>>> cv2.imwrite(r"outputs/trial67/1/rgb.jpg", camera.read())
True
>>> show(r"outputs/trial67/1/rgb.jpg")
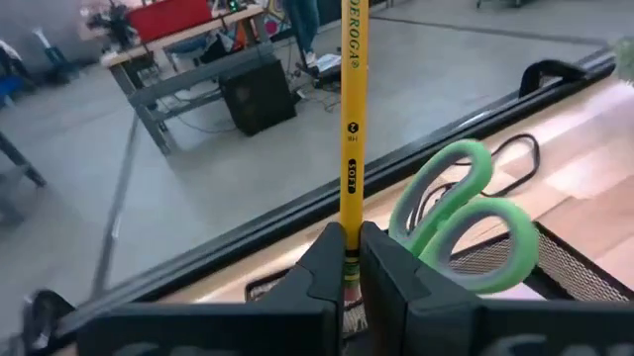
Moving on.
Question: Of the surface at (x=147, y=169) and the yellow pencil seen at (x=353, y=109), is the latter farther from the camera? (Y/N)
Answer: N.

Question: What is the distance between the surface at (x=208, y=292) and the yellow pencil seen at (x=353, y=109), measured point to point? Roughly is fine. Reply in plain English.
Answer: Best guess: 0.3 meters.

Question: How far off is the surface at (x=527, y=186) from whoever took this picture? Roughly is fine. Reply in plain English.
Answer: Roughly 0.3 meters.

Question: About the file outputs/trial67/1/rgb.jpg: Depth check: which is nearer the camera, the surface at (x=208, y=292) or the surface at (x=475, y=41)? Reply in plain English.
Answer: It looks like the surface at (x=208, y=292) is nearer.

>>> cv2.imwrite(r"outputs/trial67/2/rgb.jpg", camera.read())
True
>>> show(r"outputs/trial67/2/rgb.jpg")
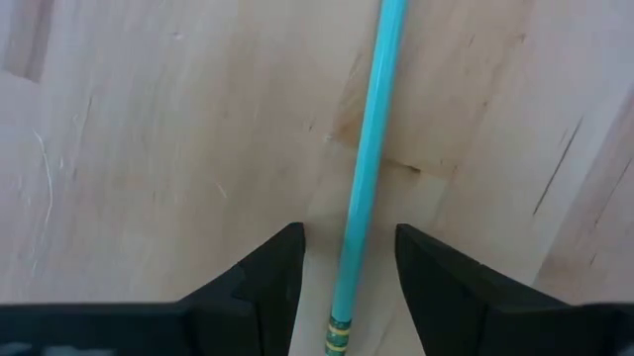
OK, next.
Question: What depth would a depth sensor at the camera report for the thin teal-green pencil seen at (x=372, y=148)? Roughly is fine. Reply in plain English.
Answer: That's 0.1 meters.

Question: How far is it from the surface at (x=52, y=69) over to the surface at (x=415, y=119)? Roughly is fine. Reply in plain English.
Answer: Around 0.1 meters, point to point.

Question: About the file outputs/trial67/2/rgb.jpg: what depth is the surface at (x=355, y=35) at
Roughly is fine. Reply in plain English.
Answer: About 0.1 meters from the camera.

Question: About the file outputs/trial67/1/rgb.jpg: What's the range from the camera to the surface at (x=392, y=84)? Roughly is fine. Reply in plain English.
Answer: The depth is 2.7 meters.

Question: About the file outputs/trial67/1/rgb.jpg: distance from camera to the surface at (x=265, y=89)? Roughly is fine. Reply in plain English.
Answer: Around 2.4 meters.

